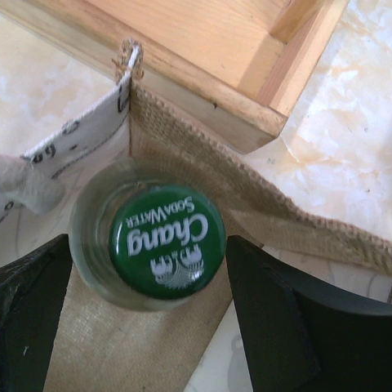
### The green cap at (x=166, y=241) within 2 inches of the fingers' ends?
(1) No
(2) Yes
1

